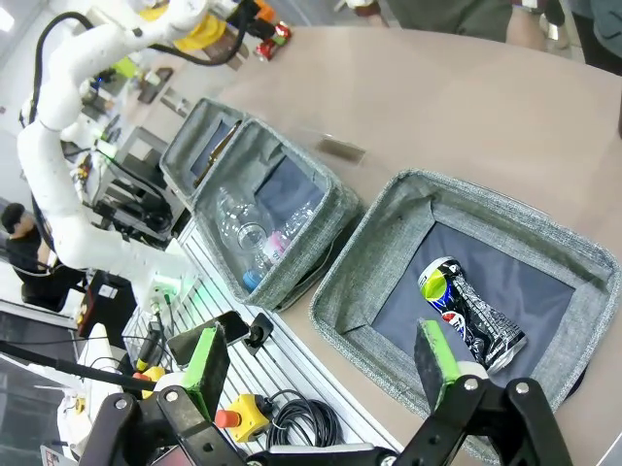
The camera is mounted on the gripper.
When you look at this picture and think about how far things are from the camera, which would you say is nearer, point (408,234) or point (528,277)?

point (528,277)

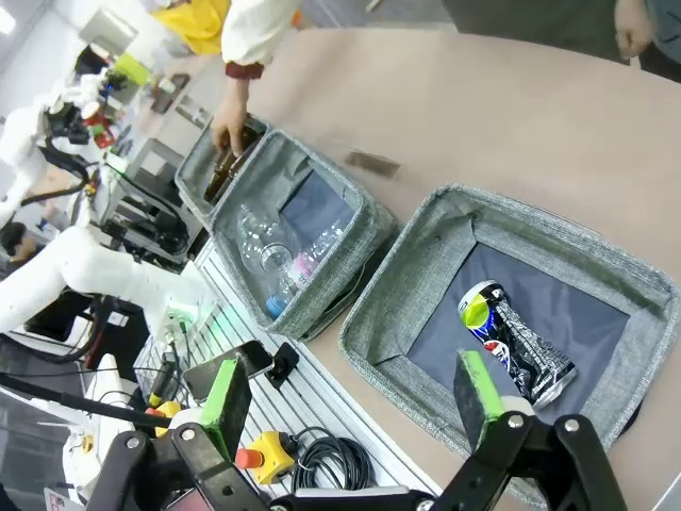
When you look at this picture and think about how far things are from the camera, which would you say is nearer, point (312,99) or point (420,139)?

point (420,139)

